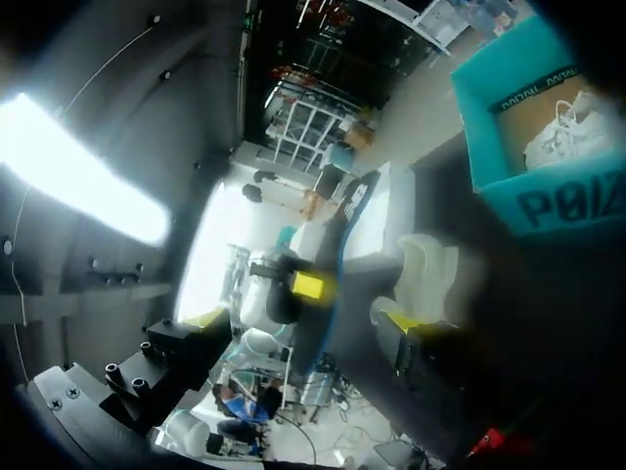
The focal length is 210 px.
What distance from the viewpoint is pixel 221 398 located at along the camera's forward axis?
6.220ft

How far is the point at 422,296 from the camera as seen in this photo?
0.297 meters

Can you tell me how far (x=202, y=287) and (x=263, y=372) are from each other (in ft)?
9.417

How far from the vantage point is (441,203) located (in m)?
0.418

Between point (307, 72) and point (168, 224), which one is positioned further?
point (168, 224)

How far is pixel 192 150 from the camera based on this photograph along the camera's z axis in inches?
144.40

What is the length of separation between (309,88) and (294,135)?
1365mm

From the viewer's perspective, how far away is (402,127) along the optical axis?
2116mm

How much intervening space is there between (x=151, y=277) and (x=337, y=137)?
5.017 m

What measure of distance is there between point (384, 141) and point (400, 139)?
43.6 cm

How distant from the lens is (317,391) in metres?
1.662

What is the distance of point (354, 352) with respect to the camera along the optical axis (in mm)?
551

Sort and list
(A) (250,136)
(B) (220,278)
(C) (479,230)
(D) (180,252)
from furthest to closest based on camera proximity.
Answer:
(A) (250,136) → (D) (180,252) → (B) (220,278) → (C) (479,230)

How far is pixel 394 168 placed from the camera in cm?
52.5

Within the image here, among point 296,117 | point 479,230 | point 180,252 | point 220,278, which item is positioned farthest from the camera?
point 180,252

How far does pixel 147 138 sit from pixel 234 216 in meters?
2.741

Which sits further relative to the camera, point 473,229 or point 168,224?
point 168,224

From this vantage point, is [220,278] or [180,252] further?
[180,252]

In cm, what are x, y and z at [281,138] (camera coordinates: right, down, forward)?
(-52.4, -199.3, 388.7)

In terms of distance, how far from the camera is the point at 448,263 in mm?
331

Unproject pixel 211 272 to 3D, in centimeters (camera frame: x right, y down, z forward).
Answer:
(-210.9, 81.5, 420.4)

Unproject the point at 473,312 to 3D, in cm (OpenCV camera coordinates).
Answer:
(28.8, 13.2, 25.1)

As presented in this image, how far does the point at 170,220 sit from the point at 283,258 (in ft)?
15.273
